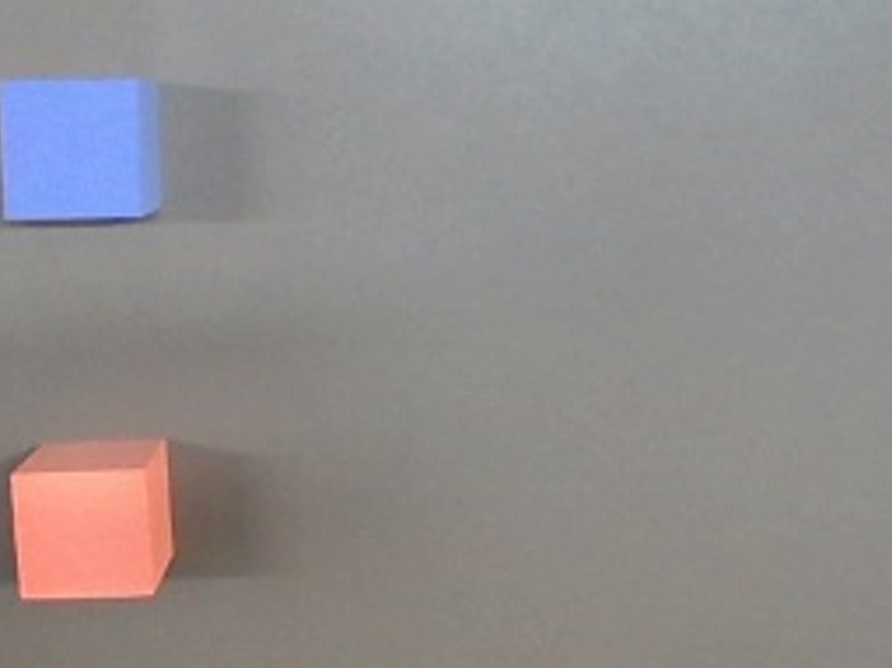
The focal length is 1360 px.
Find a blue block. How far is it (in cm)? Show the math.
Pixel: (78, 141)
Endpoints: (3, 152), (160, 147)
Apparent span = sqrt((160 - 3)^2 + (152 - 147)^2) = 157 px
True span ≈ 6.7 cm
Distance from the camera = focal length * true span / apparent span = 1360 * 6.7 / 157 = 58.0 cm
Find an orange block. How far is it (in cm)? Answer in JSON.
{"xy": [92, 526], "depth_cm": 61.3}
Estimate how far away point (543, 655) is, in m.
0.685
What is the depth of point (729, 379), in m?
0.660
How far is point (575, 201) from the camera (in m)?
0.645
